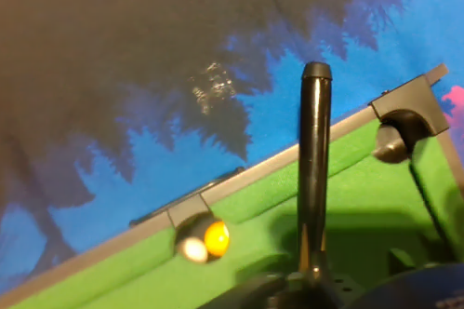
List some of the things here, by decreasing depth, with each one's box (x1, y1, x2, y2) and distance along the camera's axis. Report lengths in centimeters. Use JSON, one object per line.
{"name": "white ball", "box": [179, 237, 208, 263], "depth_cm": 28.6}
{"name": "yellow ball", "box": [204, 221, 230, 257], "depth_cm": 28.5}

